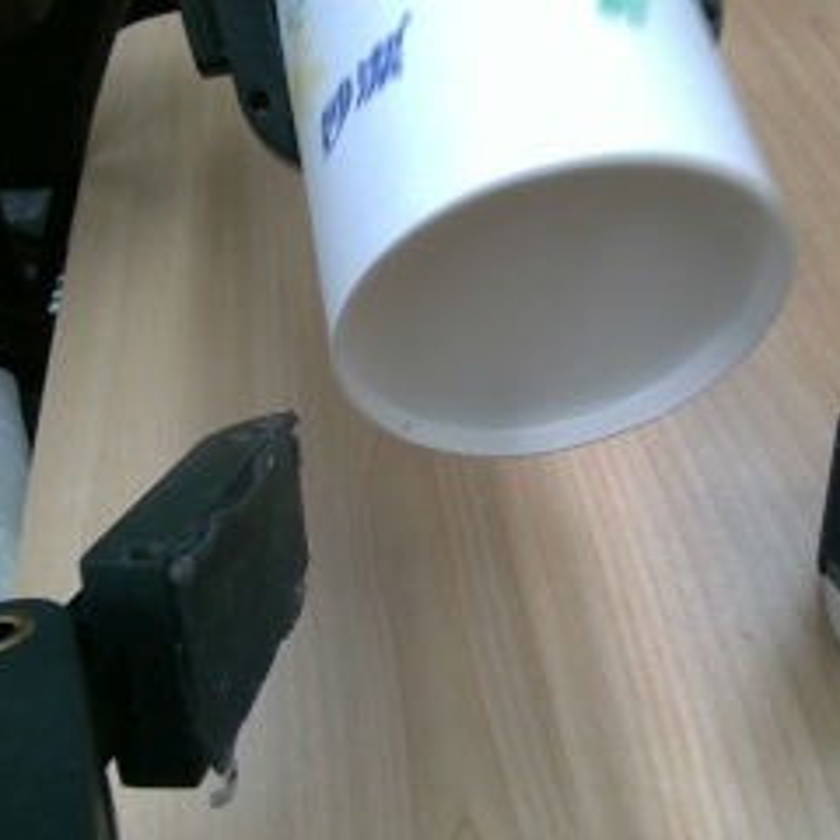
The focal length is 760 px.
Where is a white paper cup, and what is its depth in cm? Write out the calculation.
Pixel: (551, 236)
Opposite edges: (317, 241), (763, 170)
Size in pixels = sqrt((763 - 317)**2 + (241 - 170)**2) = 452 px
True size ~ 5.2 cm
Depth = focal length * true size / size in pixels = 760 * 5.2 / 452 = 8.7 cm
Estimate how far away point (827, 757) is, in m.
0.179
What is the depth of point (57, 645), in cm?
6.2
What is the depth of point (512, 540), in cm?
22.1
